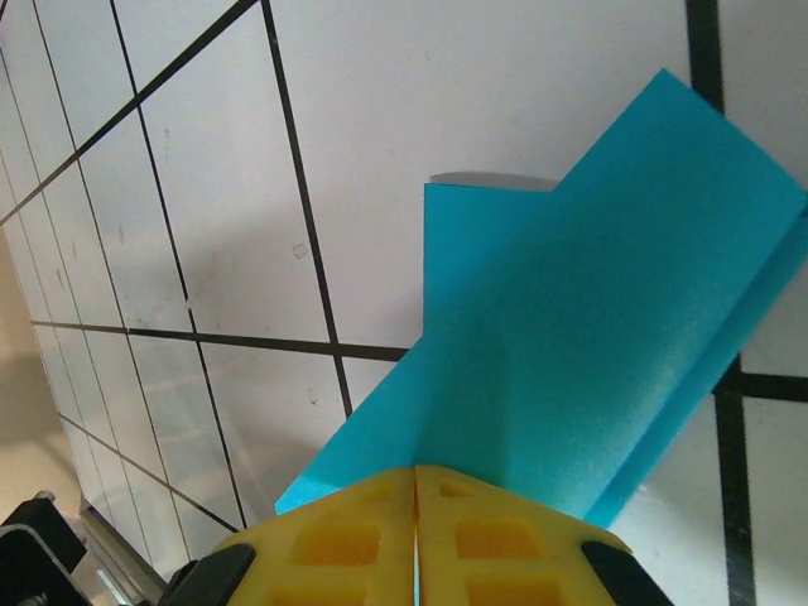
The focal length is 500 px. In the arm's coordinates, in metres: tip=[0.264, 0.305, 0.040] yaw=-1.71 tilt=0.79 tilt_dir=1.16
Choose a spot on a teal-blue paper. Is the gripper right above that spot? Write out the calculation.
Teal-blue paper: at (532, 390)
Going straight down, the gripper lands at: (501, 435)
Error right in the image ≈ 0.019 m
Error up in the image ≈ 0.024 m
Image right, in the arm's axes = (cos(yaw), sin(yaw)) = (cos(-1.71), sin(-1.71)) = (-0.139, -0.990)
Image up, in the arm's axes = (-sin(yaw), cos(yaw)) = (0.990, -0.139)
Move = error right · image right + error up · image up = 0.019 · (-0.139, -0.990) + 0.024 · (0.990, -0.139) = (0.021, -0.022) m
Target = tip + move = (0.264, 0.305) + (0.021, -0.022) = (0.285, 0.283) m
Distance to move = √(0.021² + (-0.022)²) = 0.030 m
Lined up (within 0.02 m)? 0.030 ≥ 0.02, so no
